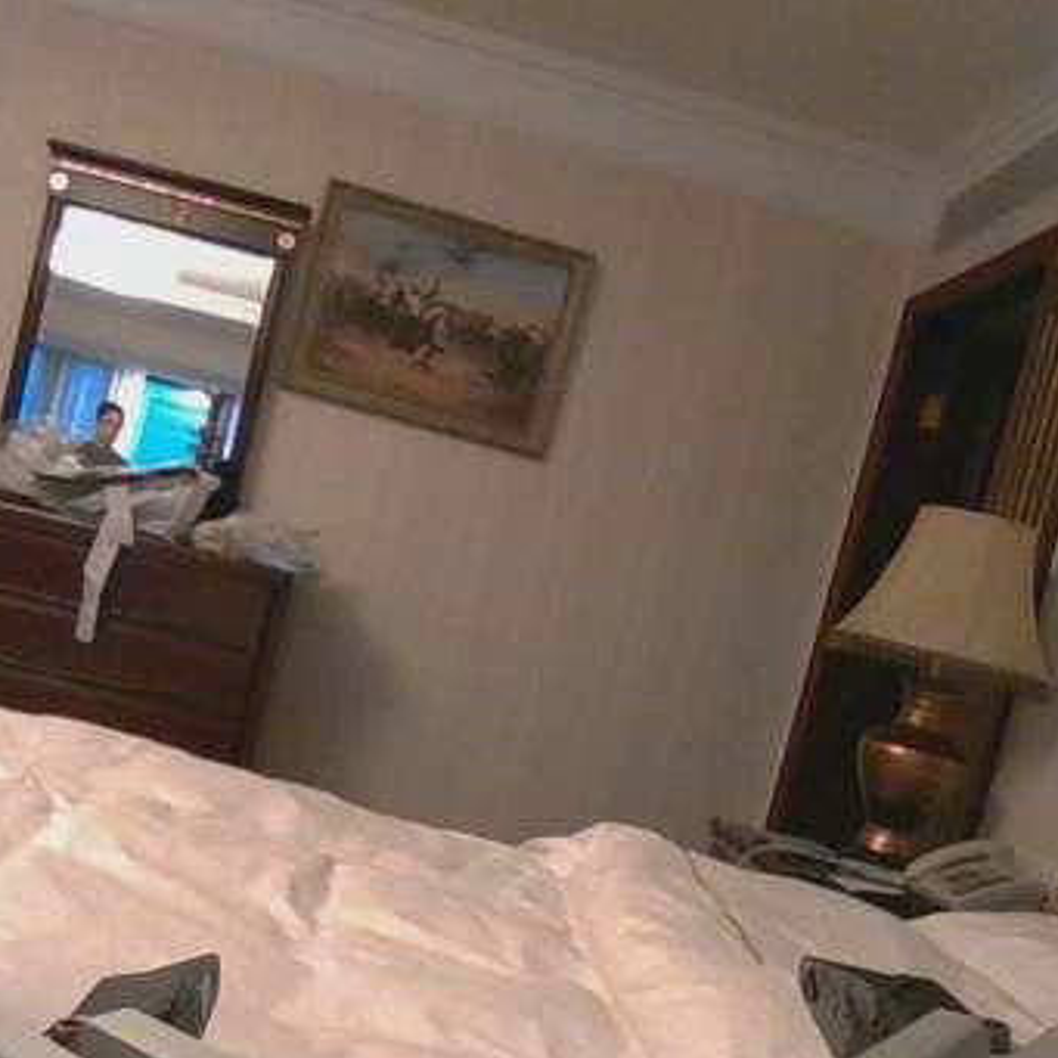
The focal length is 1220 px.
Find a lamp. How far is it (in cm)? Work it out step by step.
Location: (947, 612)
Edges: (857, 770), (1035, 528)
Apparent size = sqrt((1035 - 857)^2 + (770 - 528)^2) = 300 px
Actual size: about 59.4 cm
Depth = focal length * actual size / apparent size = 1220 * 59.4 / 300 = 241.6 cm
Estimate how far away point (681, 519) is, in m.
3.75
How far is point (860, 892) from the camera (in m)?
2.08
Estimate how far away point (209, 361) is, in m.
3.55
